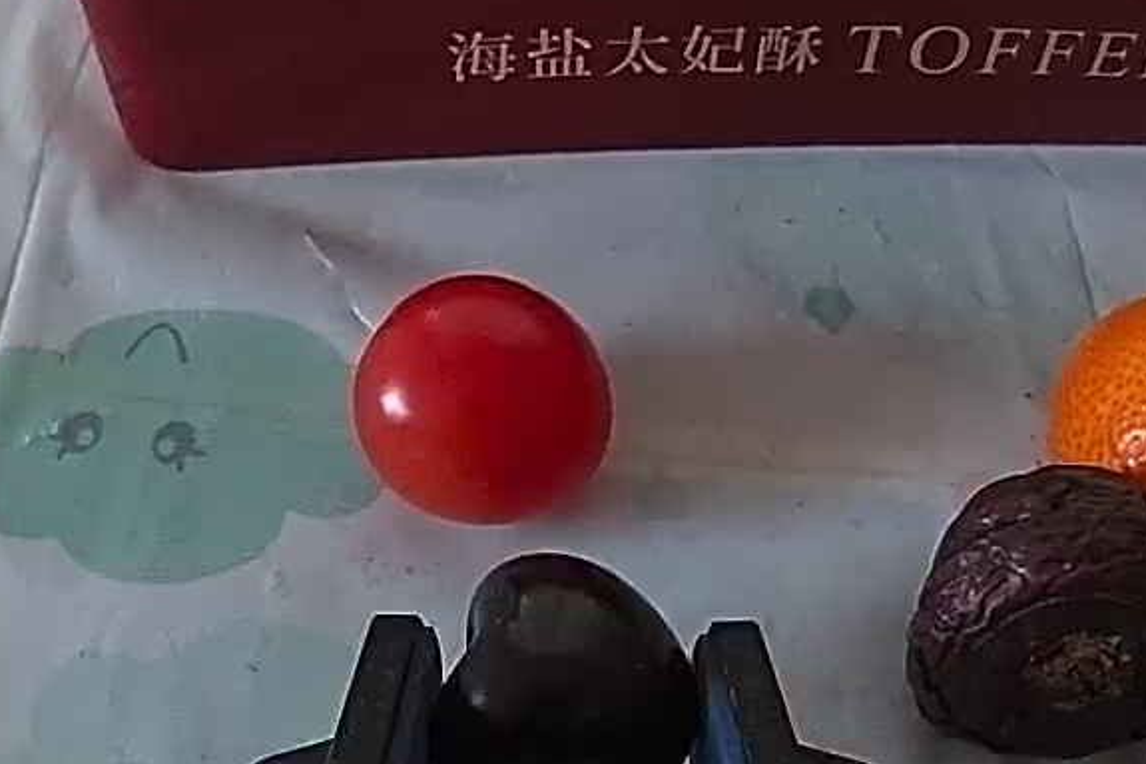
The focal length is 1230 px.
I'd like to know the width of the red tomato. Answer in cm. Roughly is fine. 3
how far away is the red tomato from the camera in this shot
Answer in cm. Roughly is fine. 14
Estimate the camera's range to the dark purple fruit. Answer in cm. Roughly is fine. 11
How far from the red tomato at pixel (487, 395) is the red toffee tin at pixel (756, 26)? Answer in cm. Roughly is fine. 7
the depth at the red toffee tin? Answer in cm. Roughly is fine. 18
